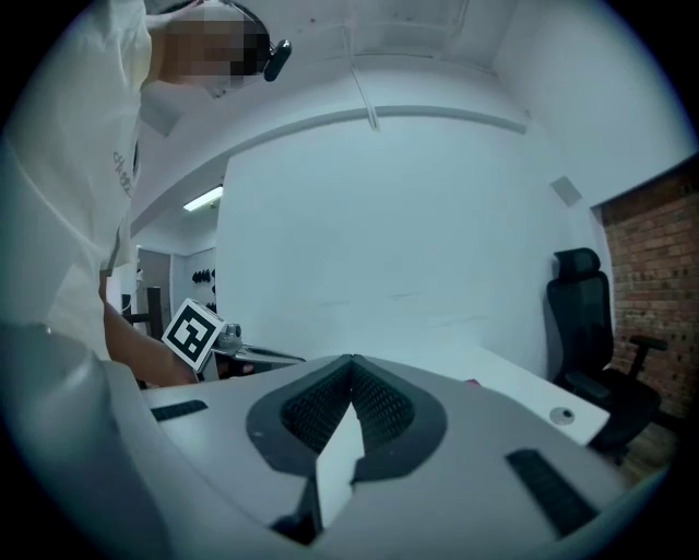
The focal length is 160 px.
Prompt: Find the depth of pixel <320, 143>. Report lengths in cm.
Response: roughly 77.7 cm

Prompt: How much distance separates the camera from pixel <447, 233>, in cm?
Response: roughly 67.2 cm

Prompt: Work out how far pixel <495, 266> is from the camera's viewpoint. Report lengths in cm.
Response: roughly 63.3 cm

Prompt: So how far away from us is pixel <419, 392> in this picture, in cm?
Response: roughly 6.4 cm

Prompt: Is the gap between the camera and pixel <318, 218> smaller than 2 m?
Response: yes

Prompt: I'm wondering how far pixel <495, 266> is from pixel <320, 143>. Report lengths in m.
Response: roughly 1.116 m

